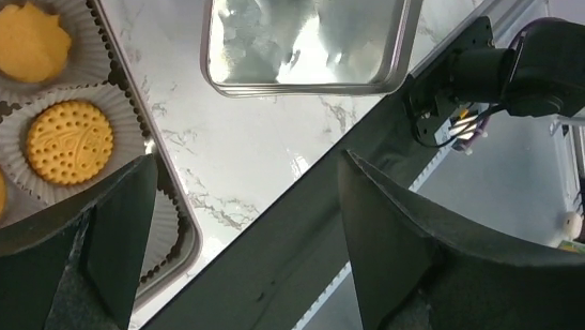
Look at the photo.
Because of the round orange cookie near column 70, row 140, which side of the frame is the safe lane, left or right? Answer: right
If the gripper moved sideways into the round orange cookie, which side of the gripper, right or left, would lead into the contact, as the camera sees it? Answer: left
